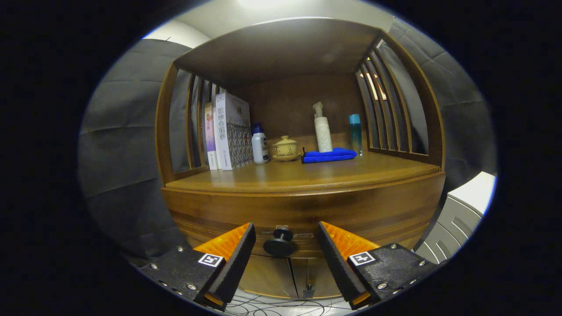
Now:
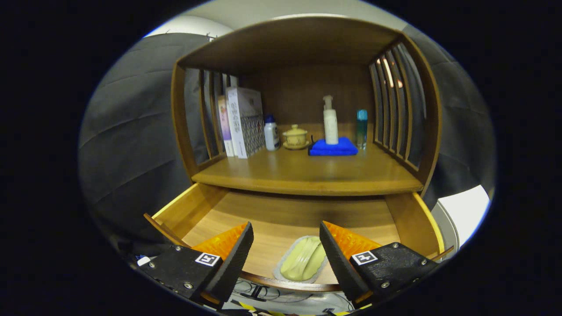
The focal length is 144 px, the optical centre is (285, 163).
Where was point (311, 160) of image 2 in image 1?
[304, 168]
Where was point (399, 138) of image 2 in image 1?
[397, 136]
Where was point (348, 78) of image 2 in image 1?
[336, 87]
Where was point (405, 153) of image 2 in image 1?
[408, 148]
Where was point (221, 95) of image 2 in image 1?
[209, 102]
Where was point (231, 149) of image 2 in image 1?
[214, 161]
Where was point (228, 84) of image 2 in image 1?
[216, 92]
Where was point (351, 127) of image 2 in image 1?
[344, 136]
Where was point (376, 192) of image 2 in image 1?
[396, 182]
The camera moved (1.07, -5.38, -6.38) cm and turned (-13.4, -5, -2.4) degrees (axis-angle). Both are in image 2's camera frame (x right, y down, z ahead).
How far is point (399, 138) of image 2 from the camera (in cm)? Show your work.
Same point in image 1: (397, 136)
Lens distortion: too large to triangulate
Depth: about 27.6 cm
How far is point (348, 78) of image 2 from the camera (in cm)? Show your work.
Same point in image 1: (336, 87)
Lens distortion: too large to triangulate
Depth: about 41.6 cm
